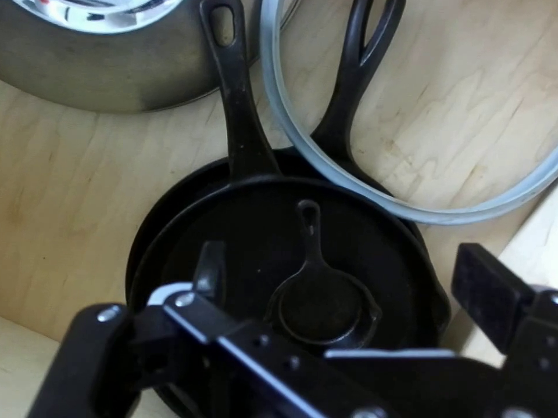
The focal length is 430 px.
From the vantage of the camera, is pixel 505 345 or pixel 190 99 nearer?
pixel 505 345

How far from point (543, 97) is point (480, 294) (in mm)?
269

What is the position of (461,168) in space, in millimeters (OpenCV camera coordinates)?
(150, -33, 362)

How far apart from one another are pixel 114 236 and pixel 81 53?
15.9 centimetres

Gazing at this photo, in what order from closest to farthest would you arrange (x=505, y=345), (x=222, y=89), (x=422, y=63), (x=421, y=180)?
(x=505, y=345), (x=222, y=89), (x=422, y=63), (x=421, y=180)

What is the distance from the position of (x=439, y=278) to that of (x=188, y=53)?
0.932ft

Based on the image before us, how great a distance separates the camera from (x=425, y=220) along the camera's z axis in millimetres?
347

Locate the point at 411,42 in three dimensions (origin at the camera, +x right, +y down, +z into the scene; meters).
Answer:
(0.101, -0.128, 0.334)

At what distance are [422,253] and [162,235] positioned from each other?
0.200m

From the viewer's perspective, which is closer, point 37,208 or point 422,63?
point 422,63

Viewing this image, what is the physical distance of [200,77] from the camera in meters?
0.321

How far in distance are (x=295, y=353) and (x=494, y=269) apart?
81 mm

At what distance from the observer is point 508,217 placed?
0.369 m

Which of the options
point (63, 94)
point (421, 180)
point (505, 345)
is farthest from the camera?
point (421, 180)

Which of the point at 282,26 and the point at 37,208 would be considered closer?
the point at 282,26

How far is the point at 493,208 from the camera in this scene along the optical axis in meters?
0.353

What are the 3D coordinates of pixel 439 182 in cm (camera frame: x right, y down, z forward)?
(13.4, -2.2, 36.7)

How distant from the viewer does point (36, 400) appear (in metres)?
0.078

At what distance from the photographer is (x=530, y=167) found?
35.8cm

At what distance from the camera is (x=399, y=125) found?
0.354 m

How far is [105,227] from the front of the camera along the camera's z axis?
1.216 feet

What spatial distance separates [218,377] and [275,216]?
0.834ft

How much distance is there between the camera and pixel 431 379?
8.9 cm
